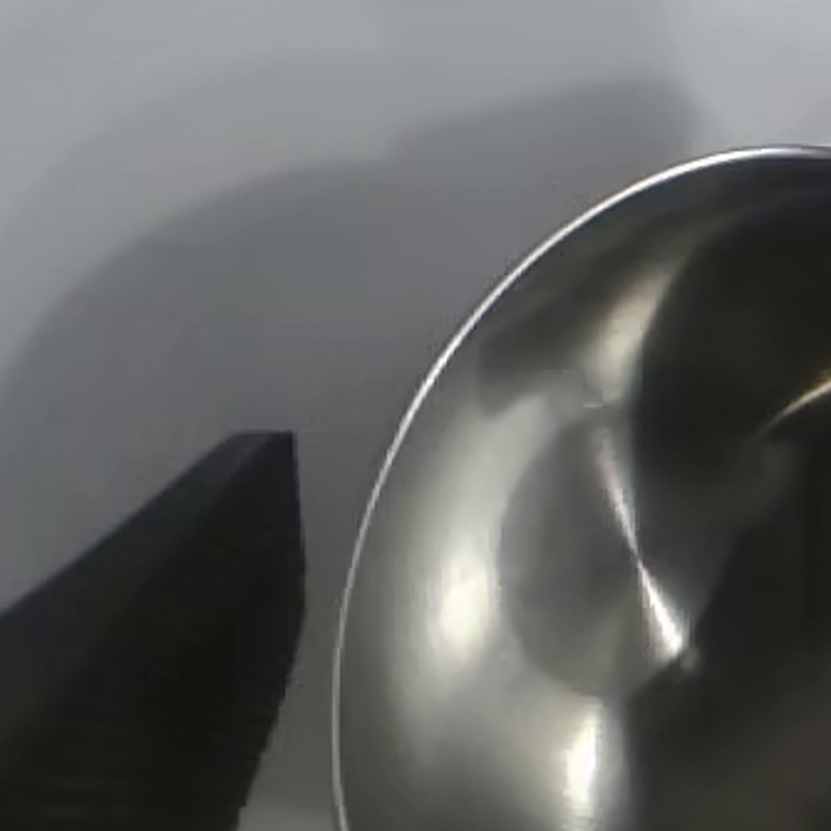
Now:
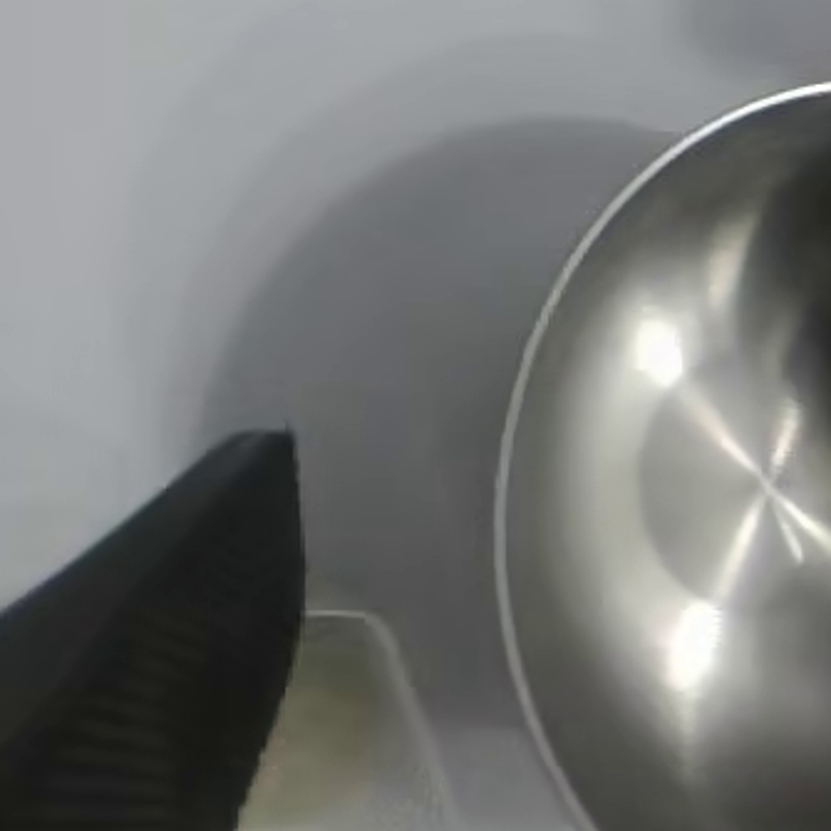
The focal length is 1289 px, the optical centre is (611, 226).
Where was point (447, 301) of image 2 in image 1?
[310, 362]
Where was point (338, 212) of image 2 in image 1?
[197, 257]
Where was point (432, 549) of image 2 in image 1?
hidden
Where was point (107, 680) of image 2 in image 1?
on the gripper
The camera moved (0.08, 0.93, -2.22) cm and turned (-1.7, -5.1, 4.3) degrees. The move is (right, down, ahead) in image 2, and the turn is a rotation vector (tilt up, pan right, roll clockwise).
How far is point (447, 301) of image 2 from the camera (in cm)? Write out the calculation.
Match in image 1: (310, 362)
Lens distortion: small
Without the rotation = (310, 362) rotated by (1.7, 5.1, -4.3) degrees = (439, 339)
Shift in y = 339 - 301 = 38 px
Pixels from centre = 339 - 226 = 113 px
Depth = (focal length × move down - pixels from centre × move ahead) / shift = (1289 × 0.93 - 113 × (-2.22)) / 38 = (1198.77 - (-250.86)) / 38 = 1449.63 / 38 = 38.1 cm
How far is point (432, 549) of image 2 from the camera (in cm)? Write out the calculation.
Match in image 1: hidden, so can't triangulate
Estimated depth ≈ 37.0 cm
